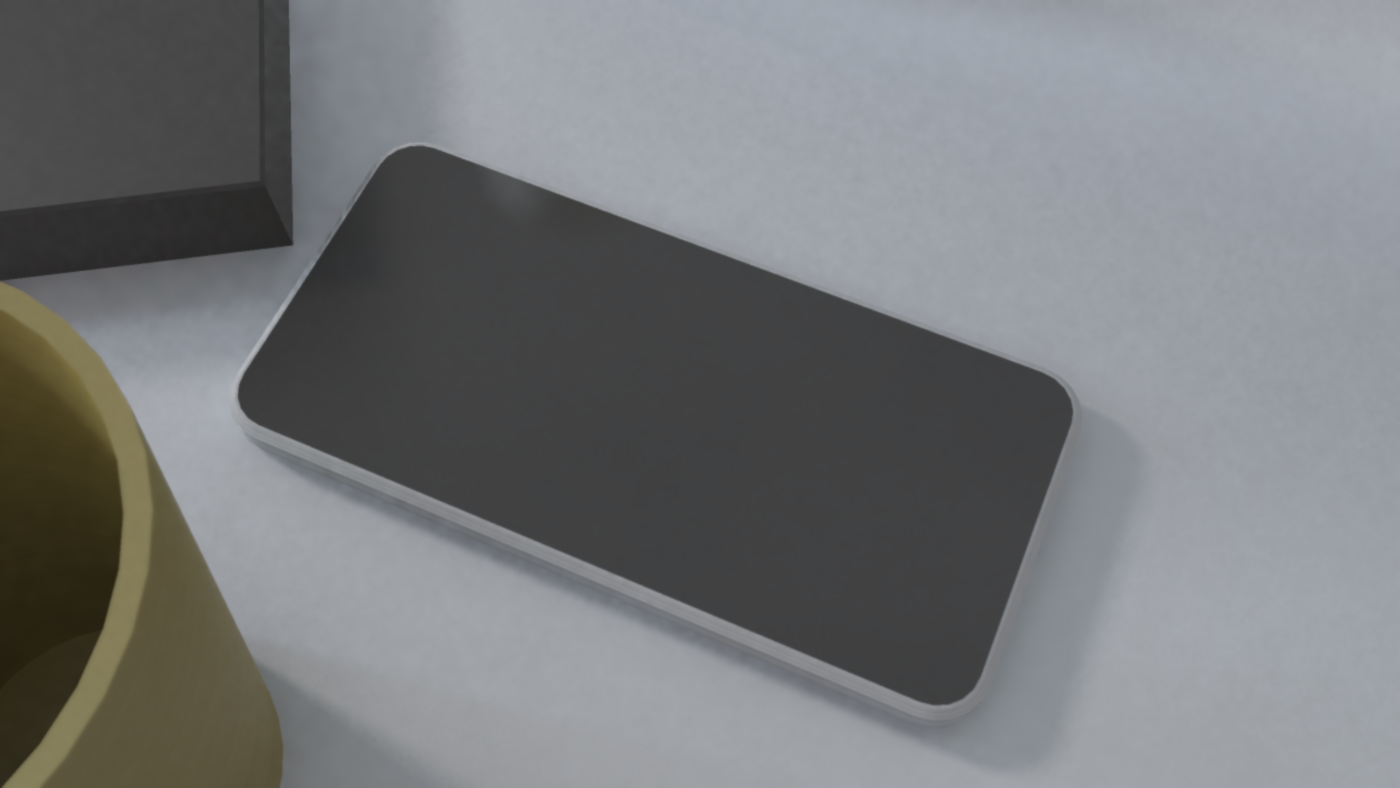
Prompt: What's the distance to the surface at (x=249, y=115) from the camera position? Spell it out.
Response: twenty-seven centimetres

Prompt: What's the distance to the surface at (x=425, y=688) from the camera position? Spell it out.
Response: twenty-four centimetres

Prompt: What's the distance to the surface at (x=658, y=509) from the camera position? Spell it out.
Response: twenty-five centimetres

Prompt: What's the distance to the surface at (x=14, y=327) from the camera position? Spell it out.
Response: seventeen centimetres

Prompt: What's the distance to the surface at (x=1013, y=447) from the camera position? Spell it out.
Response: twenty-five centimetres

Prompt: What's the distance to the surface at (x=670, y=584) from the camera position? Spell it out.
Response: twenty-four centimetres

